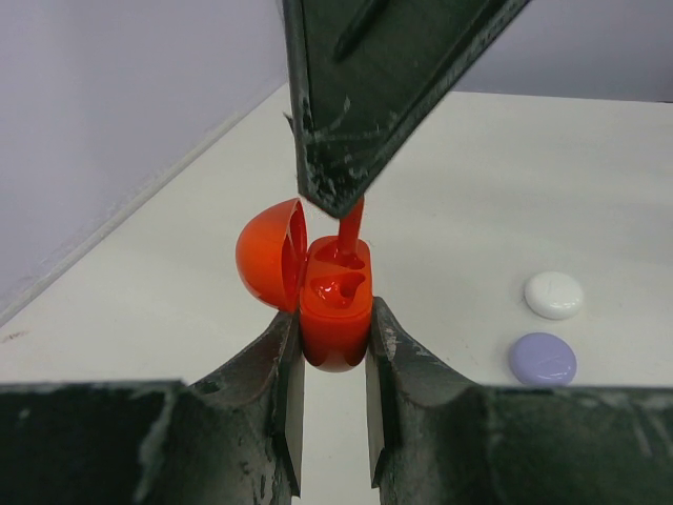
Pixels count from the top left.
What is the depth value of the spot at pixel (514, 126)? (Unit: centimeters) -> Somewhere near 58.2cm.
Which would the camera see as farther away: the spot at pixel (515, 362) or the spot at pixel (238, 320)? -> The spot at pixel (238, 320), I'd say.
What distance separates the spot at pixel (515, 362) from the spot at pixel (238, 320)? (Unit: centimeters) -> That's roughly 27.9cm.
Between the spot at pixel (360, 185) and the spot at pixel (641, 229), which is nearer the lens? -> The spot at pixel (360, 185) is closest.
Let me know the depth of the spot at pixel (111, 142). (Unit: centimeters) -> The camera is 59.4cm from the spot at pixel (111, 142).
Length of the straight line joining the spot at pixel (360, 185) and the spot at pixel (641, 229)? (Unit: centimeters) -> Estimated: 43.7cm.
i need the depth for the spot at pixel (28, 170)
(Unit: centimeters) -> It's 51.5cm away.
distance from the spot at pixel (514, 126) to the spot at pixel (111, 142)? (Unit: centimeters) -> 58.3cm
